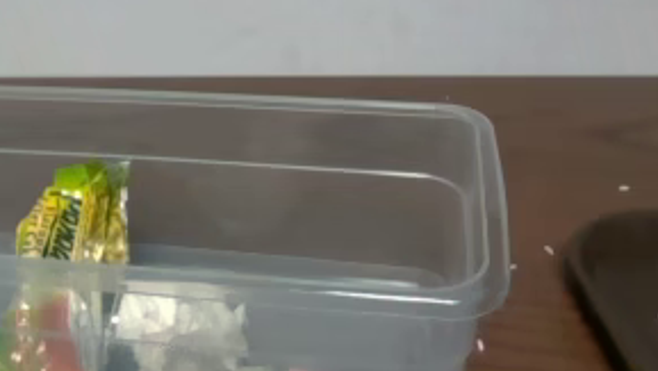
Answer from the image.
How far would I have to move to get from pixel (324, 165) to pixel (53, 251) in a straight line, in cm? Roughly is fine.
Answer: 13 centimeters.
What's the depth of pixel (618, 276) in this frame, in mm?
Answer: 385 millimeters.
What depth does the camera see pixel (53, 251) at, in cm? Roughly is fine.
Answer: 32 centimeters.
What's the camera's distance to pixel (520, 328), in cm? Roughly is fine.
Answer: 36 centimeters.
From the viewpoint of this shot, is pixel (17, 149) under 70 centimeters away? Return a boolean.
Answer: True
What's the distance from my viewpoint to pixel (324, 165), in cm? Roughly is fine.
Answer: 34 centimeters.
